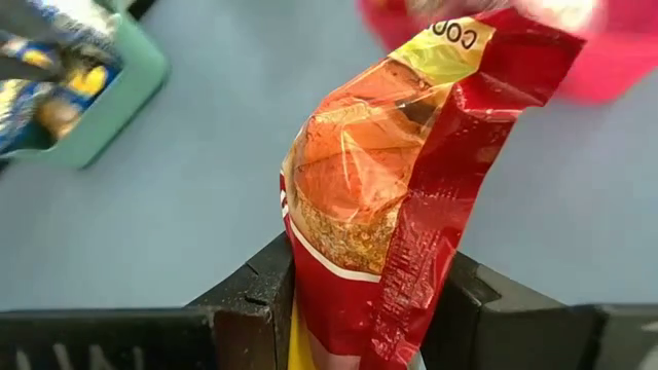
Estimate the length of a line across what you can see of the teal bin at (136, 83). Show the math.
True span ≈ 17.7 cm
Edges: (45, 162), (148, 39)
Apparent span = sqrt((148 - 45)^2 + (162 - 39)^2) = 160 px
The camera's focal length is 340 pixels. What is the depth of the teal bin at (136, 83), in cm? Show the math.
Distance = focal length * true span / apparent span = 340 * 17.7 / 160 = 37.6 cm
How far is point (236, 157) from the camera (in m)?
0.326
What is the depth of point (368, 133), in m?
0.072
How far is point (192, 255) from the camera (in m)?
0.310
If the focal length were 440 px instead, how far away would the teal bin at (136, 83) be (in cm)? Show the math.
Distance = focal length * true span / apparent span = 440 * 17.7 / 160 = 48.7 cm
